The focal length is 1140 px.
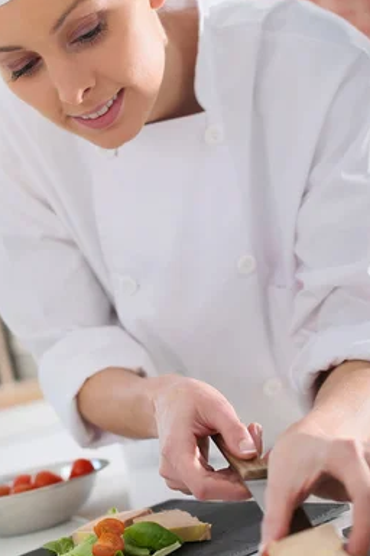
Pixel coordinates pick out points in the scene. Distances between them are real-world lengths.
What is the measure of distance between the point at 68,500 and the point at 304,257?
0.45 metres

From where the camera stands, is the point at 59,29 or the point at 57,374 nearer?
the point at 59,29

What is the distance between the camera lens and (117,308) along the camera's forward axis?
1731 millimetres

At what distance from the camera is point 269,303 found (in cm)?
168

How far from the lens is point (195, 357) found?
67.5 inches

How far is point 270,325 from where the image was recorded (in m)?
1.69

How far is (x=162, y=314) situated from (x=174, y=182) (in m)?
0.20

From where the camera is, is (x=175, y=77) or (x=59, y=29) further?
(x=175, y=77)

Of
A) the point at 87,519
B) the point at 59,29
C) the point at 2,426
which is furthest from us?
the point at 2,426

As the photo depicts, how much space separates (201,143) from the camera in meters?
1.62

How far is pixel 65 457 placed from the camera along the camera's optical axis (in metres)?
3.53

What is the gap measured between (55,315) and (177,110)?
36cm

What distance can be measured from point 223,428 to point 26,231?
0.69m

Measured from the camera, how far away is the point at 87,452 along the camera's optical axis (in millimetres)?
3359

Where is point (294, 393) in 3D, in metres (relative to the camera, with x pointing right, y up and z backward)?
(0.16, -0.17, -1.70)

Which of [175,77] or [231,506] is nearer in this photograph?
[231,506]

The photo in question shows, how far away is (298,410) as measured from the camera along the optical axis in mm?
1714

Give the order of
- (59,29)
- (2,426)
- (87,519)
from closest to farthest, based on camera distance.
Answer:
(59,29), (87,519), (2,426)

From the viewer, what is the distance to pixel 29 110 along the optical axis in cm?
174

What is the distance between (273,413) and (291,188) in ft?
1.17

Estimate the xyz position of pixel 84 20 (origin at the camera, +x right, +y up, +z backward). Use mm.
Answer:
(-116, 297, -1297)

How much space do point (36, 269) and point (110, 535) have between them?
2.06ft

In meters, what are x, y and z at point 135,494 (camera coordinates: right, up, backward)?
(-0.07, -0.31, -1.64)
